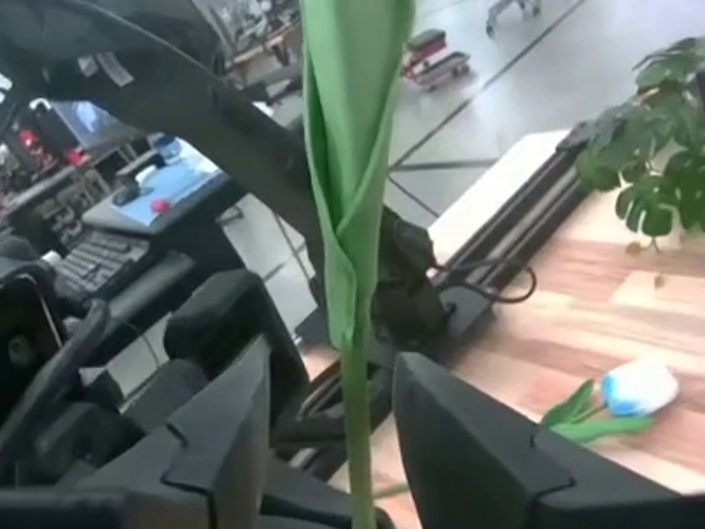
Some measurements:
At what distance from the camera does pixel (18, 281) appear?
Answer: 14.6cm
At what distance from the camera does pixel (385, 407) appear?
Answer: 52.3cm
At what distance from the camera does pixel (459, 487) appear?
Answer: 7.9cm
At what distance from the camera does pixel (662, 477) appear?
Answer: 37.4cm
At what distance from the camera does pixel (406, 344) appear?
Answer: 54.9cm
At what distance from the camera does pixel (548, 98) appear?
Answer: 321.7cm
